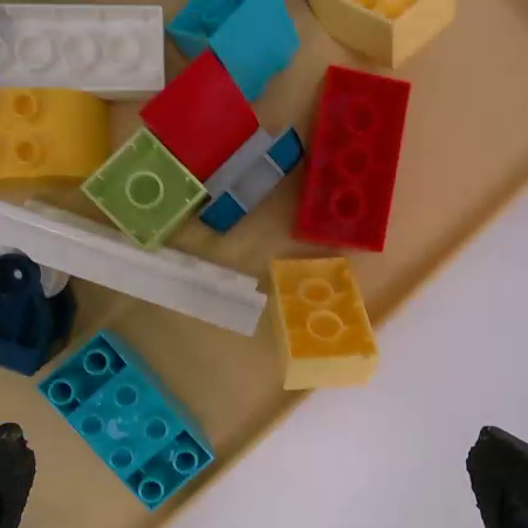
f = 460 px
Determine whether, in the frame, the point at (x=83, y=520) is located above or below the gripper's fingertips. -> The point at (x=83, y=520) appears below the gripper's fingertips in the frame.
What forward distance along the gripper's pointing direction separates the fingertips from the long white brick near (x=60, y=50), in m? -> The forward distance from the fingertips along the gripper's axis to the long white brick near (x=60, y=50) is 0.118 meters.
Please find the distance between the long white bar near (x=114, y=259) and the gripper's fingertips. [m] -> The gap between the jaw tips and the long white bar near (x=114, y=259) is about 0.077 meters.
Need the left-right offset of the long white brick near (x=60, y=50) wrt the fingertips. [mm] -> To be in line with the long white brick near (x=60, y=50), the fingertips should slide 69 millimeters to the left.
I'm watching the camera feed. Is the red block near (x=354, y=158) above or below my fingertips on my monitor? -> In the camera image, the red block near (x=354, y=158) is above the fingertips.
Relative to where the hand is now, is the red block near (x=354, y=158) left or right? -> The lateral correction needed for the red block near (x=354, y=158) is to the right.
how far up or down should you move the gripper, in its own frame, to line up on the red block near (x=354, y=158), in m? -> The up/down move of the end effector in its own frame that lines it up with the red block near (x=354, y=158) is 0.040 meters up.
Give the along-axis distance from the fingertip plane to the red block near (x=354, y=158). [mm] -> For the fingertips to be even with the red block near (x=354, y=158), the arm must advance 103 millimeters.
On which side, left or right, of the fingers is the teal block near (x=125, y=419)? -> Relative to the end effector, the teal block near (x=125, y=419) falls on the left.
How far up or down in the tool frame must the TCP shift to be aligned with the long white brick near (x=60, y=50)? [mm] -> In gripper coordinates, the vertical correction needed to align with the long white brick near (x=60, y=50) is 77 millimeters up.
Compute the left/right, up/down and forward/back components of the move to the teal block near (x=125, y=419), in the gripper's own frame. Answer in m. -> The fingertips will meet the teal block near (x=125, y=419) after a gripper-frame move of 0.045 meters to the left, 0.045 meters down and 0.058 meters forward.
